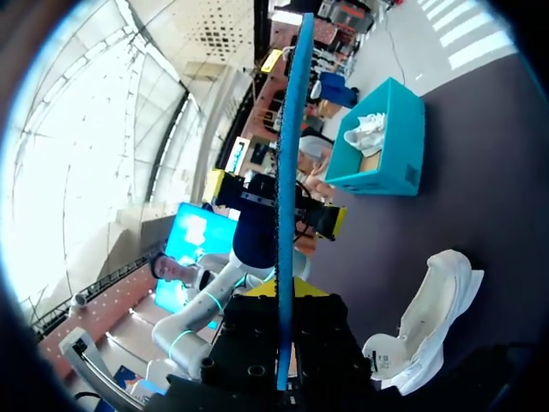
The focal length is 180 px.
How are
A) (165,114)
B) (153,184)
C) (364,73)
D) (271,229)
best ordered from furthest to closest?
(153,184)
(165,114)
(364,73)
(271,229)

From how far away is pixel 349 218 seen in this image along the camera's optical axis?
69.4 centimetres

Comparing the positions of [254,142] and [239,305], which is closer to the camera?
[239,305]

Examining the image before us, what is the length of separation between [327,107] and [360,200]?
4.295 meters

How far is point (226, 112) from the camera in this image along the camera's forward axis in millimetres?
6005

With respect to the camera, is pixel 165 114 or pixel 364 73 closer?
pixel 364 73

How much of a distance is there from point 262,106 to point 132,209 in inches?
226.40

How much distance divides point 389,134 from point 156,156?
6.101 metres

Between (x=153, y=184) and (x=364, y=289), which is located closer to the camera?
(x=364, y=289)

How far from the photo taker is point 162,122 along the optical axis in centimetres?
408.8

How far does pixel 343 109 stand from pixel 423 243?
13.998 ft

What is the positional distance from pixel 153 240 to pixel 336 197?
235.71 inches

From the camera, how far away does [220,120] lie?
5.895 meters

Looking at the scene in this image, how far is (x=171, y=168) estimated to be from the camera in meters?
5.121

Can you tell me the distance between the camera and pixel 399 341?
18.0 cm

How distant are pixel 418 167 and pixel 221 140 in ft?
23.648

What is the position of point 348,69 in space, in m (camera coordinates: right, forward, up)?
(1.672, 3.549, 3.799)

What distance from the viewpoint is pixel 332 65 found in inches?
149.67

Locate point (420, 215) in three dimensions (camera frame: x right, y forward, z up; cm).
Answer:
(31.2, 33.7, -1.1)

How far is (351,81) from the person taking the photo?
3.416 meters

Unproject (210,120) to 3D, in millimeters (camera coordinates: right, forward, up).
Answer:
(-2718, 5484, 3242)

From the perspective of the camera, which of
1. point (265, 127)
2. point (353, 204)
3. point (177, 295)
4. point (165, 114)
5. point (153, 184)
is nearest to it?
point (353, 204)

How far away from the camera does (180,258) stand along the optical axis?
4.449 feet
